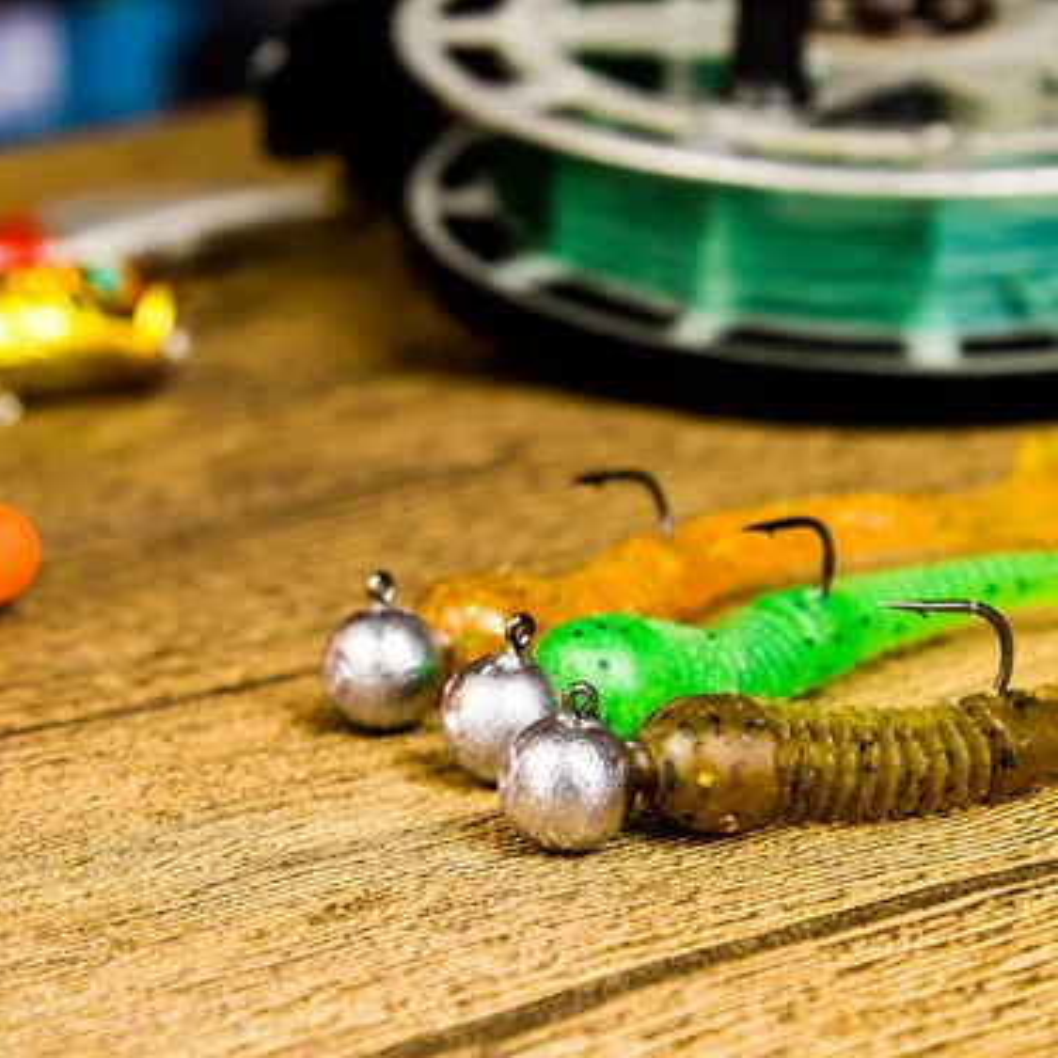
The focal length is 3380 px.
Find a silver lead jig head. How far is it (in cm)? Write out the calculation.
Location: (495, 703)
Opposite edges: (464, 768), (534, 622)
Span in the image = sqrt((534 - 464)^2 + (768 - 622)^2) = 162 px
Real span: about 1.6 cm
Depth = focal length * real span / span in the image = 3380 * 1.6 / 162 = 33.4 cm
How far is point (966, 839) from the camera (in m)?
0.325
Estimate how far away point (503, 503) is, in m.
0.398
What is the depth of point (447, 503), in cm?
40.0
